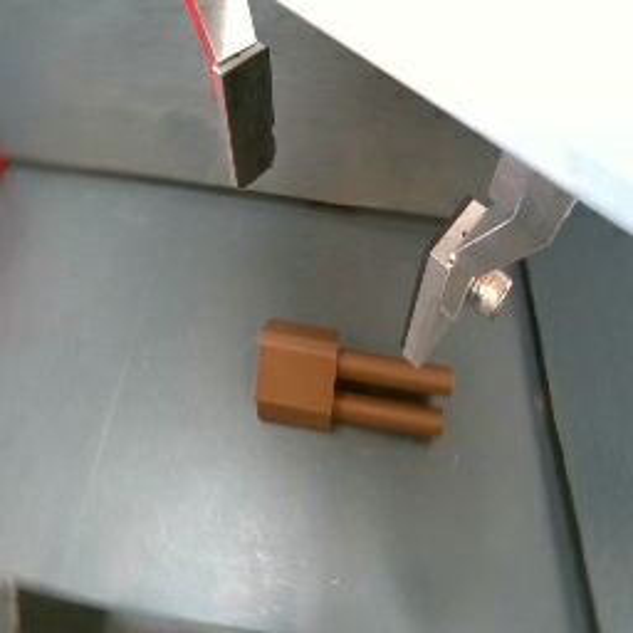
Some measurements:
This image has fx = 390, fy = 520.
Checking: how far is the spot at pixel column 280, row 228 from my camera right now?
roughly 28.0 cm
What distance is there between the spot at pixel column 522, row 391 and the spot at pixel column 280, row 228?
roughly 17.7 cm
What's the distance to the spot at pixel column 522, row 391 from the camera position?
roughly 23.0 cm
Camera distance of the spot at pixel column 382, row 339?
roughly 24.3 cm
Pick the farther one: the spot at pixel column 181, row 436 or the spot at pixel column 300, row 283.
the spot at pixel column 300, row 283
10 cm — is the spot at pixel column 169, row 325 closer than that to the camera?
no
